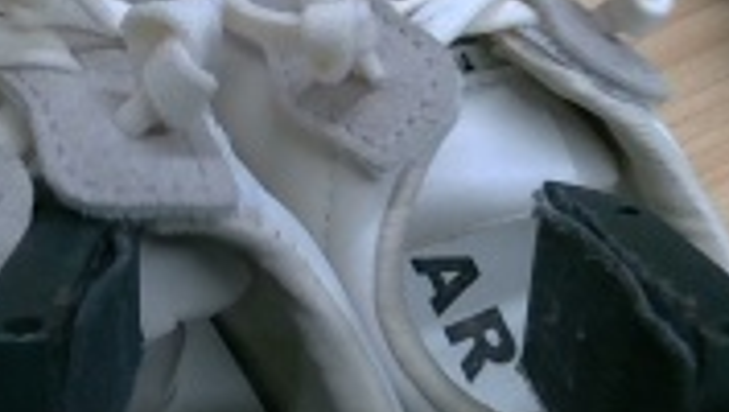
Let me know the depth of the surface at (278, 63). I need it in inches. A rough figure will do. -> 4 inches
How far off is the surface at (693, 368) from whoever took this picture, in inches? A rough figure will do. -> 3 inches
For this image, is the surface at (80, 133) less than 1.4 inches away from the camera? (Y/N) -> N
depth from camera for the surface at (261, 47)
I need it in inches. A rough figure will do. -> 4 inches
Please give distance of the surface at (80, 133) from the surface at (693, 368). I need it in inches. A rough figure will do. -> 2 inches
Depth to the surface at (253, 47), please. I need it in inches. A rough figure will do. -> 5 inches
